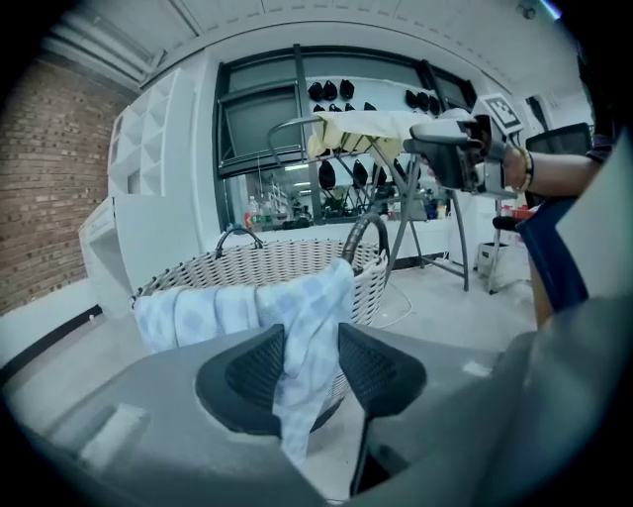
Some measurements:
camera range to the spot at (339,309): 112 mm.
measured distance the cloth at (319,291) to the spot at (292,131): 1778 mm.
the cloth at (319,291) compared to the basket at (237,264), nearer: The cloth.
viewer distance to the spot at (319,140): 608 mm.
farther target (the spot at (292,131), the spot at (436,231)): The spot at (292,131).
depth of the spot at (311,186): 1234 mm.
the spot at (295,196) depth estimate: 1475 mm.
